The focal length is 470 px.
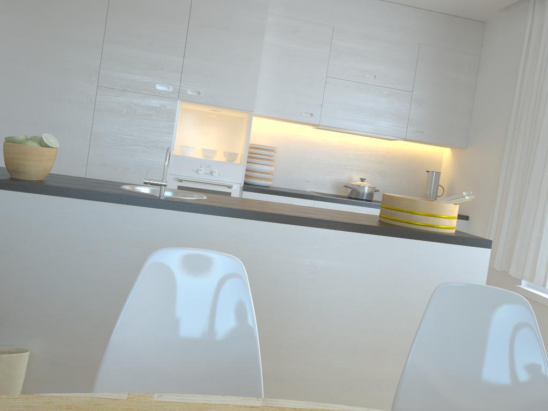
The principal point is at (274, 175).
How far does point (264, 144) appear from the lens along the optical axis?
4.40 m

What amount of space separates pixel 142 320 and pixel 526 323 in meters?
1.03

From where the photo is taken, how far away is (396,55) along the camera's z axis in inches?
164

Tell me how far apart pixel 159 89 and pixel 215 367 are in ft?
9.11

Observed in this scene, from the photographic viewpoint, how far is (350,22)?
13.4 feet

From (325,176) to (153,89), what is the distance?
179 centimetres

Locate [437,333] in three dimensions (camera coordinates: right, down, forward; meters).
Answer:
(0.46, 0.44, 1.33)

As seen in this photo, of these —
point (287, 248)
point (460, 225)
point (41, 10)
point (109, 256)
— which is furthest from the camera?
point (460, 225)

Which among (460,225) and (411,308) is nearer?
(411,308)

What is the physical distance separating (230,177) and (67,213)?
198cm

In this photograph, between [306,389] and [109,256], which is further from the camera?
[306,389]

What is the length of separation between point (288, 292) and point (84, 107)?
2358 mm

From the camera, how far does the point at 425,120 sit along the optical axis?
167 inches

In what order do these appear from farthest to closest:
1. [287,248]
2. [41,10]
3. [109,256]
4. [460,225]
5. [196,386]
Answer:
[460,225]
[41,10]
[287,248]
[109,256]
[196,386]

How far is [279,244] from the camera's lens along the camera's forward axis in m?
2.02

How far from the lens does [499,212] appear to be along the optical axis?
12.0 feet

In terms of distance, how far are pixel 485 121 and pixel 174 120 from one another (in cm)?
264

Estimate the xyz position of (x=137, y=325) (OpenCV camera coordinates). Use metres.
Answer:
(-0.35, 0.38, 1.20)

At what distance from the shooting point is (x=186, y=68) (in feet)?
12.1

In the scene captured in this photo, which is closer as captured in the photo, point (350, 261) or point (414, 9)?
point (350, 261)

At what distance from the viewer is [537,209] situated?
320cm

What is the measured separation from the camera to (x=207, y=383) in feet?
4.00

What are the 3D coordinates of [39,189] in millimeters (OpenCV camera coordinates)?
(-913, 53, 1848)
